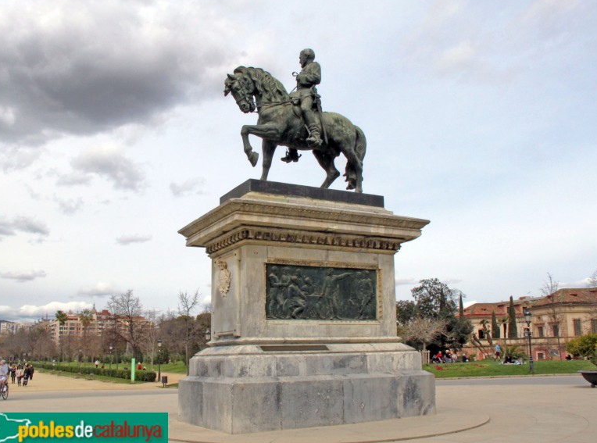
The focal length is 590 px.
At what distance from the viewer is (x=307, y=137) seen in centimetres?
1261

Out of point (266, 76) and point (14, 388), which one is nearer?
point (266, 76)

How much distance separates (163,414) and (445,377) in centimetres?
2842

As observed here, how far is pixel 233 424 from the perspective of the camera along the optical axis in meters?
9.61

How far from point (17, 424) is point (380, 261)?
7.33 m

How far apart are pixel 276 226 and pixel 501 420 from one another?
5546 mm

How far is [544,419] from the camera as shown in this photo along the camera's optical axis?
1123 centimetres

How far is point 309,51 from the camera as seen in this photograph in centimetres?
1330

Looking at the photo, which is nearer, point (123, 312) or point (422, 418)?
point (422, 418)

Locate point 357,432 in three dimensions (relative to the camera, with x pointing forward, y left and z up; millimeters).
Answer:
(9555, -960, -3434)

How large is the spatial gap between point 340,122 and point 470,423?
670cm

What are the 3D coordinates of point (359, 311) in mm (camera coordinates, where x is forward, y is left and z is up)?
(12020, -1254, -1838)

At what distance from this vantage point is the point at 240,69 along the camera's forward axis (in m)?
12.5

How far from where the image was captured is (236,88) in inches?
483

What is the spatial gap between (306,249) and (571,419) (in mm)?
5947

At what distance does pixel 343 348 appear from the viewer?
11.4 metres

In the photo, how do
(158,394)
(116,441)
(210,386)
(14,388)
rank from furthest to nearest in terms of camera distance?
(14,388) → (158,394) → (210,386) → (116,441)

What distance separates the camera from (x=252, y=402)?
32.1ft

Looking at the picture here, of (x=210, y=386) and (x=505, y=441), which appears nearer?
(x=505, y=441)

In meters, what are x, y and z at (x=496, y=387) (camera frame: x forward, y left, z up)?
(22.77, -7.67, -6.44)

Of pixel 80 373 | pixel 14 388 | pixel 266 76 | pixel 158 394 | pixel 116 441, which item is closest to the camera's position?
pixel 116 441

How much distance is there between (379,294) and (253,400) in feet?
12.4

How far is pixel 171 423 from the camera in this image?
1113 centimetres
